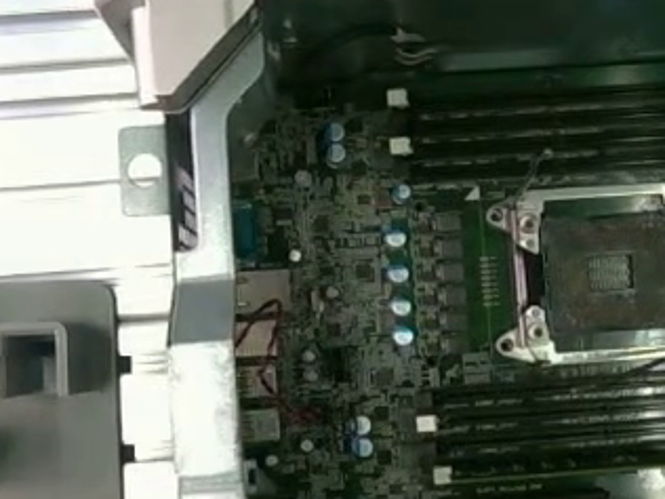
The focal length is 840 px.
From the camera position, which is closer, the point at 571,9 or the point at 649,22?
the point at 571,9

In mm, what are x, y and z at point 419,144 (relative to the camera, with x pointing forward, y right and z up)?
(362, 38, 45)

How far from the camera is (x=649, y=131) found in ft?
1.20

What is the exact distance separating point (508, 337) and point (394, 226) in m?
0.07

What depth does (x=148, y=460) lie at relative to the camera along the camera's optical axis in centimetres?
36.8

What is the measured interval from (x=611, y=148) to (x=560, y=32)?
0.06m

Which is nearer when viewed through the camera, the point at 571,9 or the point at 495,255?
the point at 571,9

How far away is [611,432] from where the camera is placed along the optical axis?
35.2 centimetres

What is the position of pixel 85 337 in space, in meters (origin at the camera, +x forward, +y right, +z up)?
(0.355, -0.106, -0.038)

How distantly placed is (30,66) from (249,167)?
115 millimetres

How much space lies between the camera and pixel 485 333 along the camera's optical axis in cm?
35.7

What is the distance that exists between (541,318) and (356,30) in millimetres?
145

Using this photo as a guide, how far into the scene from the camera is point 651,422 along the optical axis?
35.2 cm

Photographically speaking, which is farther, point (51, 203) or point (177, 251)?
point (51, 203)

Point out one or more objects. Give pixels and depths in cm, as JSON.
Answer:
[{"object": "motherboard", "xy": [358, 312], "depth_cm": 35.7}]

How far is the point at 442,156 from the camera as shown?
362 millimetres

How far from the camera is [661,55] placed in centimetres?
36.4

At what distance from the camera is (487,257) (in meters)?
0.36
